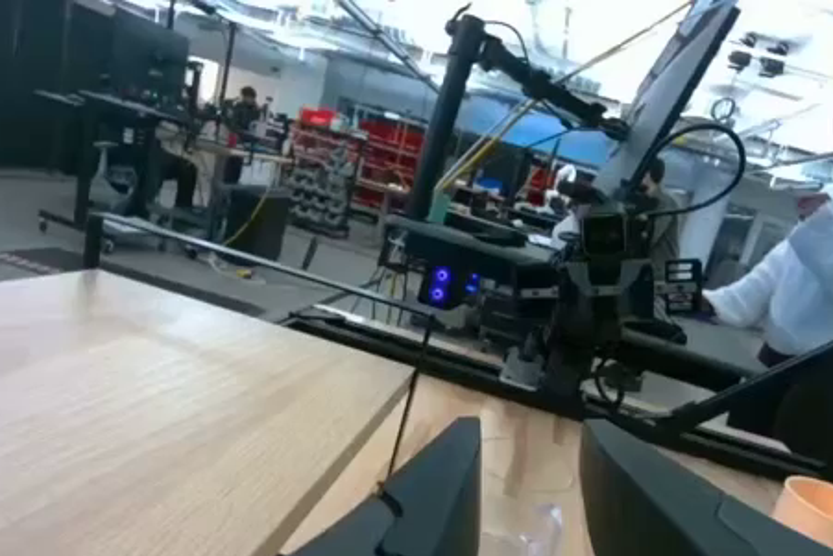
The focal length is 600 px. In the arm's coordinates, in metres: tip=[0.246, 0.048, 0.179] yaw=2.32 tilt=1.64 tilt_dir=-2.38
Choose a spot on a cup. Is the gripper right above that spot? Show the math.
Cup: pixel (824, 519)
Where the gripper would land: below the picture
Gap right in the picture ≈ 0.288 m
Gap up in the picture ≈ 0.282 m
Picture right, in the arm's axes = (cos(yaw), sin(yaw)) = (cos(2.32), sin(2.32)) = (-0.681, 0.732)
Picture up, in the arm's axes = (-sin(yaw), cos(yaw)) = (-0.732, -0.681)
Move = gap right · picture right + gap up · picture up = 0.288 · (-0.681, 0.732) + 0.282 · (-0.732, -0.681) = (-0.403, 0.019) m
Goal = tip + move = (0.246, 0.048) + (-0.403, 0.019) = (-0.157, 0.067) m
Distance to move = √((-0.403)² + 0.019²) = 0.403 m
Lined up (within 0.02 m)? 0.403 ≥ 0.02, so no
